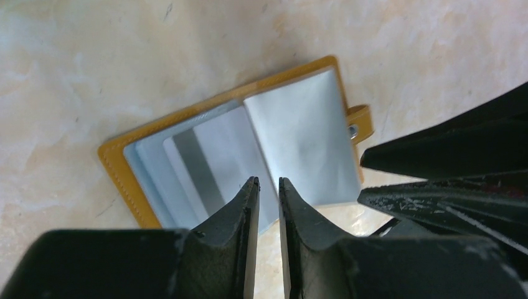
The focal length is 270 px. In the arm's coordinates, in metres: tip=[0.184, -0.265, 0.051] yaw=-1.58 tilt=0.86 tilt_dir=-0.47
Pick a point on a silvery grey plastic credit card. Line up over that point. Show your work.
Silvery grey plastic credit card: at (212, 156)
Going straight down, the gripper lands at: (247, 174)
Gap right in the image ≈ -0.023 m
Gap up in the image ≈ 0.013 m
Image right, in the arm's axes = (cos(yaw), sin(yaw)) = (cos(-1.58), sin(-1.58)) = (-0.009, -1.000)
Image up, in the arm's axes = (-sin(yaw), cos(yaw)) = (1.000, -0.009)
Move = gap right × image right + gap up × image up = -0.023 × (-0.009, -1.000) + 0.013 × (1.000, -0.009) = (0.013, 0.023) m
Target = tip + move = (0.184, -0.265) + (0.013, 0.023) = (0.197, -0.242) m
Distance to move = √(0.013² + 0.023²) = 0.026 m
Lined up before the move (within 0.02 m)? 0.026 ≥ 0.02, so no
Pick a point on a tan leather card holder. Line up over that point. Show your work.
Tan leather card holder: at (292, 81)
Going straight down, the gripper lands at: (247, 174)
Gap right in the image ≈ 0.028 m
Gap up in the image ≈ 0.059 m
Image right, in the arm's axes = (cos(yaw), sin(yaw)) = (cos(-1.58), sin(-1.58)) = (-0.009, -1.000)
Image up, in the arm's axes = (-sin(yaw), cos(yaw)) = (1.000, -0.009)
Move = gap right × image right + gap up × image up = 0.028 × (-0.009, -1.000) + 0.059 × (1.000, -0.009) = (0.059, -0.029) m
Target = tip + move = (0.184, -0.265) + (0.059, -0.029) = (0.243, -0.294) m
Distance to move = √(0.059² + (-0.029)²) = 0.066 m
Lined up before the move (within 0.02 m)? 0.066 ≥ 0.02, so no
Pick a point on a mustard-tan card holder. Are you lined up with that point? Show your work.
Mustard-tan card holder: at (292, 134)
Going straight down, the gripper lands at: (247, 174)
Gap right in the image ≈ 0.028 m
Gap up in the image ≈ 0.025 m
Image right, in the arm's axes = (cos(yaw), sin(yaw)) = (cos(-1.58), sin(-1.58)) = (-0.009, -1.000)
Image up, in the arm's axes = (-sin(yaw), cos(yaw)) = (1.000, -0.009)
Move = gap right × image right + gap up × image up = 0.028 × (-0.009, -1.000) + 0.025 × (1.000, -0.009) = (0.025, -0.028) m
Target = tip + move = (0.184, -0.265) + (0.025, -0.028) = (0.209, -0.293) m
Distance to move = √(0.025² + (-0.028)²) = 0.038 m
Lined up (within 0.02 m)? 0.038 ≥ 0.02, so no
